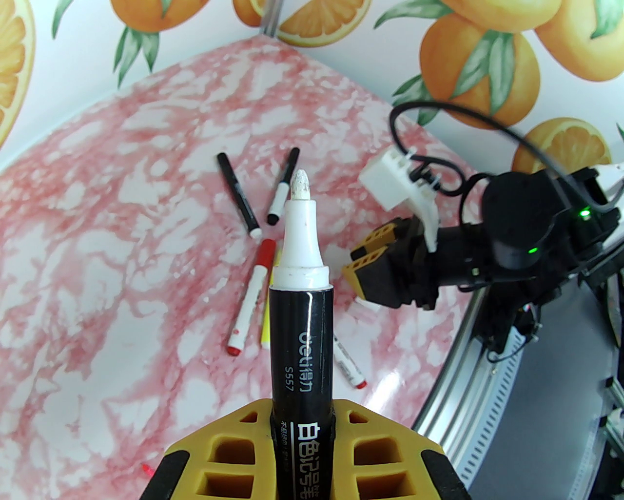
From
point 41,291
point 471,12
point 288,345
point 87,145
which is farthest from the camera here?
point 471,12

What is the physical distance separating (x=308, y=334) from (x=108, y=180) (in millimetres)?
437

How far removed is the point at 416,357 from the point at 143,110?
0.565 m

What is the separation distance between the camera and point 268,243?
394 millimetres

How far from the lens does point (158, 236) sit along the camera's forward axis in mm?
374

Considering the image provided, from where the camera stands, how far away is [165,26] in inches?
18.76

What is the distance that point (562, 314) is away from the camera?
1.655 feet

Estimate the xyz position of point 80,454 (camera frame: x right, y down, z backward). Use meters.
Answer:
(-0.233, 0.212, -0.225)

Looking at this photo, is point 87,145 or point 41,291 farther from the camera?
point 87,145

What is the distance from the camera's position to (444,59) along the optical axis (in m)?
0.547

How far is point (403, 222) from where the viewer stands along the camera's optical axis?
324mm

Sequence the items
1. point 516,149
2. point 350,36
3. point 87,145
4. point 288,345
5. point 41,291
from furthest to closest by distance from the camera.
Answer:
1. point 350,36
2. point 516,149
3. point 87,145
4. point 41,291
5. point 288,345

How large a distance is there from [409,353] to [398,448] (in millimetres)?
350

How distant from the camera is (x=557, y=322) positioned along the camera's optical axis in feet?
1.600

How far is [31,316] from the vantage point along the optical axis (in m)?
0.275

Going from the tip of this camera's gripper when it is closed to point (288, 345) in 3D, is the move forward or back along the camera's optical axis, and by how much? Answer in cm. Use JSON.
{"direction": "back", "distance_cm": 2.2}

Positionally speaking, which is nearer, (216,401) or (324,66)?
(216,401)

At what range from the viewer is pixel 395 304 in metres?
0.309

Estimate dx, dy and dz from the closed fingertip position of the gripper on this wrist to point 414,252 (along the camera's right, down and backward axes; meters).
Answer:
(0.103, -0.045, -0.187)

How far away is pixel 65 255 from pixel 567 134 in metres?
0.883

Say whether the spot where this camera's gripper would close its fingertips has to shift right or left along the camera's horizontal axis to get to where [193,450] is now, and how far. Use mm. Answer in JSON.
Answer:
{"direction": "left", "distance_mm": 20}

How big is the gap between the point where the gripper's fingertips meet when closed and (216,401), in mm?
251

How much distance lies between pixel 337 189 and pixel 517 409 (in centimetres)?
45.3

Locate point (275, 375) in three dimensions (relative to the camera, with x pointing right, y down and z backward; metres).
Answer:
(-0.006, 0.028, -0.072)

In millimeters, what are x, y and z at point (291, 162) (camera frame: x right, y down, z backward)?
(-16, -128, -469)

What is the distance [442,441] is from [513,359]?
0.192 m
